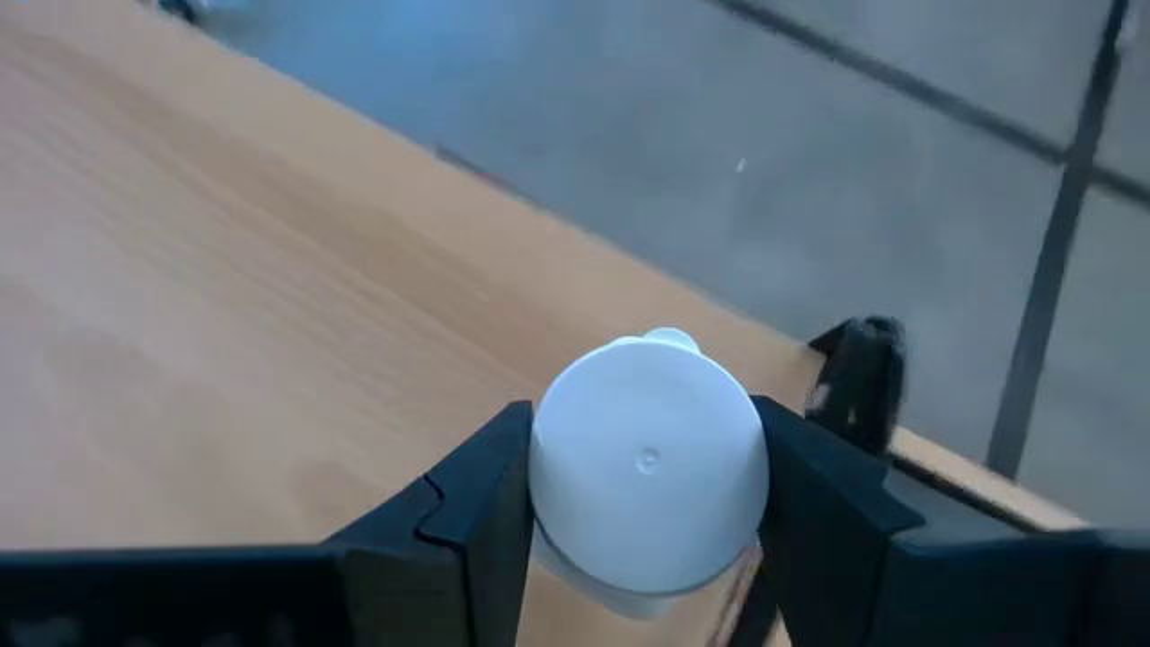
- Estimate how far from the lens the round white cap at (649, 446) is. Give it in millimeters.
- 91 millimeters
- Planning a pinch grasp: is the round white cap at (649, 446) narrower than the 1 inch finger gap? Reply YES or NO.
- NO
